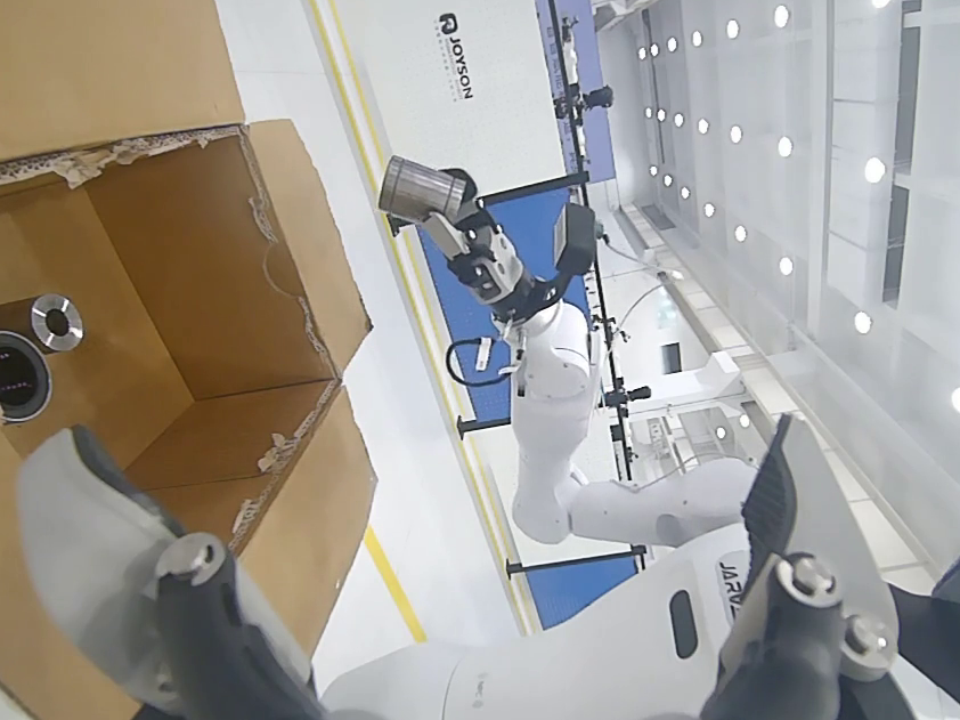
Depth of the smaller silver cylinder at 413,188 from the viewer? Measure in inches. 19.4 inches
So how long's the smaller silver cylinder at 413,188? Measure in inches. 2.9 inches
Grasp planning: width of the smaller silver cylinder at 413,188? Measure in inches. 2.0 inches
